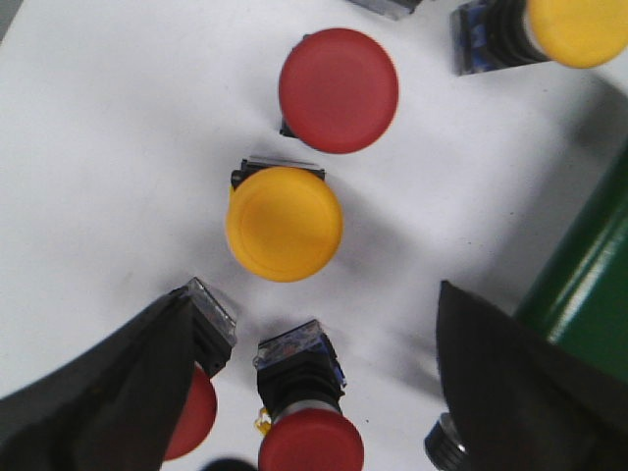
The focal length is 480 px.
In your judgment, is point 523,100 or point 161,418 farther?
point 523,100

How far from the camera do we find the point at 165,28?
0.693 feet

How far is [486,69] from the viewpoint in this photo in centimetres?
20.7

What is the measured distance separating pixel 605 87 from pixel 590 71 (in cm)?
1.2

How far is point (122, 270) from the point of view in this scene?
22.8 cm

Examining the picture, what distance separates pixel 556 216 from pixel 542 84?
0.065 metres

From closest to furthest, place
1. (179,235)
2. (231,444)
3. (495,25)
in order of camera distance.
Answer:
1. (495,25)
2. (179,235)
3. (231,444)

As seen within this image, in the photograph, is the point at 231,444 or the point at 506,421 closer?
the point at 506,421

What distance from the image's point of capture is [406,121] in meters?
0.229

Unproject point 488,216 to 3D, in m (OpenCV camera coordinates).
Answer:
(0.087, 0.001, 0.241)

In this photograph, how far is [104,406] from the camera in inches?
2.86

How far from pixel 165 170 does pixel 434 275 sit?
0.141m

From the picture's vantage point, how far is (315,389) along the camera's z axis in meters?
0.196

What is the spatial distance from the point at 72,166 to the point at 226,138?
0.069m

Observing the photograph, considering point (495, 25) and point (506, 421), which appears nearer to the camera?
point (506, 421)

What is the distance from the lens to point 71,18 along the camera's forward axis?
0.679 ft

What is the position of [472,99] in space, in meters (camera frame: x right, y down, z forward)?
(0.075, -0.054, 0.230)

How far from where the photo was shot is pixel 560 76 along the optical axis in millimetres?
232

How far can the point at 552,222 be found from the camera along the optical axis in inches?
9.63

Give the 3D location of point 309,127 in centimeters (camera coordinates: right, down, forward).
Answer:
(-0.2, -2.7, 15.1)

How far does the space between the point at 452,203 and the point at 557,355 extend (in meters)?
0.160

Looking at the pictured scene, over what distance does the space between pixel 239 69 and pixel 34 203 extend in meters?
0.110

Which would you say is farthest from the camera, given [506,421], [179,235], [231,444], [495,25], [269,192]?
[231,444]
